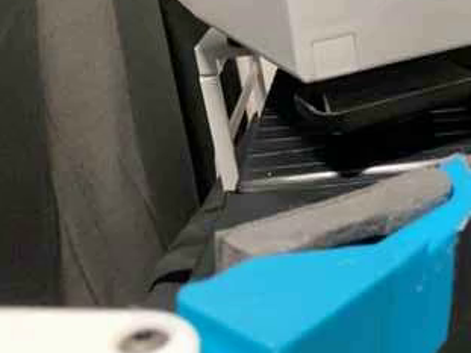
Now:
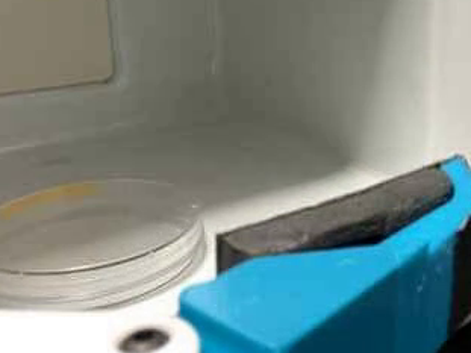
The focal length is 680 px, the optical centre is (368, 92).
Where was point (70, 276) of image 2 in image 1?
out of view
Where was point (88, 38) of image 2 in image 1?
out of view
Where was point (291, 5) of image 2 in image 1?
out of view
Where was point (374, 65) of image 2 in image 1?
out of view
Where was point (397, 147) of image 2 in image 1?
out of view
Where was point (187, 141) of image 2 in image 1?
out of view
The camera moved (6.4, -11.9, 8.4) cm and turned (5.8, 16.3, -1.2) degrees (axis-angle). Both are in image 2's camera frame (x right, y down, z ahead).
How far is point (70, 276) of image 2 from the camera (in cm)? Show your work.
Match in image 1: out of view, so can't triangulate
Depth by eye ≈ 26.6 cm
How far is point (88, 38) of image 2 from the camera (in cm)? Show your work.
Match in image 1: out of view, so can't triangulate
Depth by eye ≈ 46.5 cm
